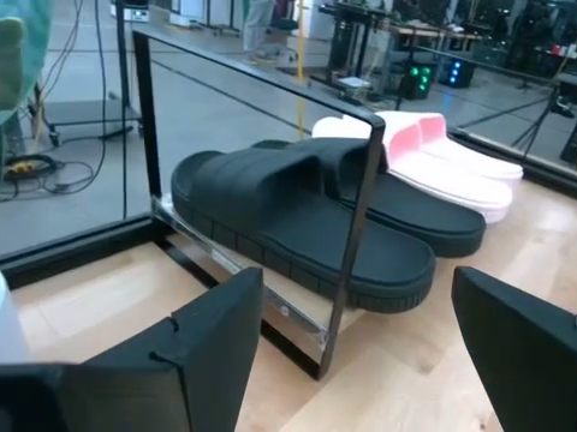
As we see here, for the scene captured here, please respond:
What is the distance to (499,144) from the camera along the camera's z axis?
781 mm

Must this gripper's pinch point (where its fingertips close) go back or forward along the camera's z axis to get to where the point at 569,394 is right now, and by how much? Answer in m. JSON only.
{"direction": "back", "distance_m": 0.049}

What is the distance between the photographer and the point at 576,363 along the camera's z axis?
0.057m

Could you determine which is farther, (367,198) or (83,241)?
(83,241)

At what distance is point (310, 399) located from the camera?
0.250 meters

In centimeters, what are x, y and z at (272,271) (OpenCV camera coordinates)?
(-1.1, 4.0, 28.1)

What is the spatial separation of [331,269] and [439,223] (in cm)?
12.0

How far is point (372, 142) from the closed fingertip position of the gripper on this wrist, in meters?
0.088

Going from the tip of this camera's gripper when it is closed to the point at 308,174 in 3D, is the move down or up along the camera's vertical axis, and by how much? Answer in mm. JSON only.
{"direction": "up", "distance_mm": 55}

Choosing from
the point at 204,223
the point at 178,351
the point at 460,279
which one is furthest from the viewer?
the point at 204,223

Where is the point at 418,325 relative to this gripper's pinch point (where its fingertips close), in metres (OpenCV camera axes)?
(0.089, 0.073, 0.209)

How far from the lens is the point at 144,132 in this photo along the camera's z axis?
32.2cm

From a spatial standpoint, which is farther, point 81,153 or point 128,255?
point 81,153

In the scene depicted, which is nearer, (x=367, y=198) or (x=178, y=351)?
(x=178, y=351)

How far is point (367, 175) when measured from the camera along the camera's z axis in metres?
0.183

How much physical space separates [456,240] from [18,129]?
102.53 inches

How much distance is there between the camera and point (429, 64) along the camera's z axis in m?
4.529

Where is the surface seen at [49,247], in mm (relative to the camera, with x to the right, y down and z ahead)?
(-193, 26, 335)

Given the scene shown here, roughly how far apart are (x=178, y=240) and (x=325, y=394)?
0.204 metres

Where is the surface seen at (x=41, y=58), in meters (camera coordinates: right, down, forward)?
(-0.101, -0.065, 0.170)

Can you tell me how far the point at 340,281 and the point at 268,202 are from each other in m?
0.093

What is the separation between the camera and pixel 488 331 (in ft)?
0.275

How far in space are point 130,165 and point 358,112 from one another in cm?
232.9

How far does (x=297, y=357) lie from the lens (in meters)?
0.275

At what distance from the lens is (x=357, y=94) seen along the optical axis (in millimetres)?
4380

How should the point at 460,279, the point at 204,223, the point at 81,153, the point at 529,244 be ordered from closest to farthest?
the point at 460,279, the point at 204,223, the point at 529,244, the point at 81,153

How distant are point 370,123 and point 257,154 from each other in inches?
6.13
